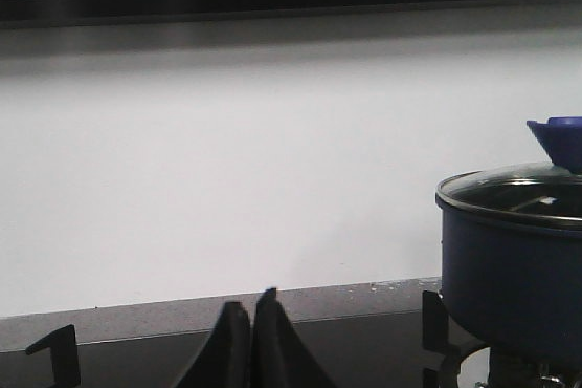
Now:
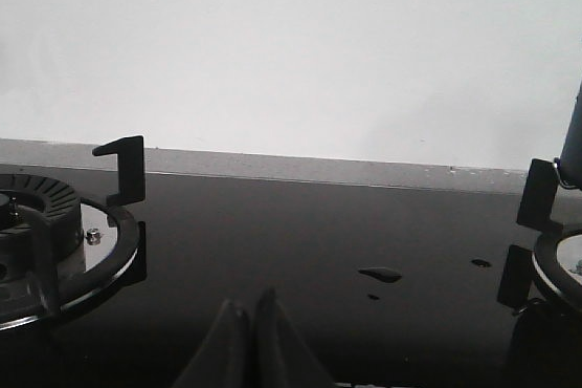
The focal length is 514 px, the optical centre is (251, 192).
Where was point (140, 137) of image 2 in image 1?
[71, 326]
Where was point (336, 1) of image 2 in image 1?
[244, 157]
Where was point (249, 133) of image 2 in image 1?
[184, 280]
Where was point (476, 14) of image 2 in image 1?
[365, 153]
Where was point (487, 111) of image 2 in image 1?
[392, 231]
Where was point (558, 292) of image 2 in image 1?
out of view
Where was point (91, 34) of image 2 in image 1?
[23, 214]
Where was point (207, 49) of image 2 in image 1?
[134, 212]
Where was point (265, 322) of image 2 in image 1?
on the gripper
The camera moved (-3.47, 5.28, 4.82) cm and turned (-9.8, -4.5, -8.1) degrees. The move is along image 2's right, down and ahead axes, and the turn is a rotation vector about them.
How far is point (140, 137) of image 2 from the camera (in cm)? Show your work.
Match in image 1: (71, 326)
Lens distortion: small
Corrected for the turn = (71, 326) rotated by (9.8, 4.5, 8.1) degrees = (109, 211)
Parallax in y = 211 - 137 = 74 px
Pixels from centre = 211 - 192 = 19 px
Depth = (focal length × move down - pixels from centre × move ahead) / parallax = (514 × 5.28 - 19 × 4.82) / 74 = (2713.92 - 91.58) / 74 = 2622.34 / 74 = 35.4 cm
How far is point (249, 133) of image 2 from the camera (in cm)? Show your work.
Match in image 1: (184, 280)
Lens distortion: small
Corrected for the turn = (184, 280) rotated by (9.8, 4.5, 8.1) degrees = (220, 184)
Parallax in y = 184 - 133 = 51 px
Pixels from centre = 184 - 192 = -8 px
Depth = (focal length × move down - pixels from centre × move ahead) / parallax = (514 × 5.28 - (-8) × 4.82) / 51 = (2713.92 - (-38.56)) / 51 = 2752.48 / 51 = 54.0 cm
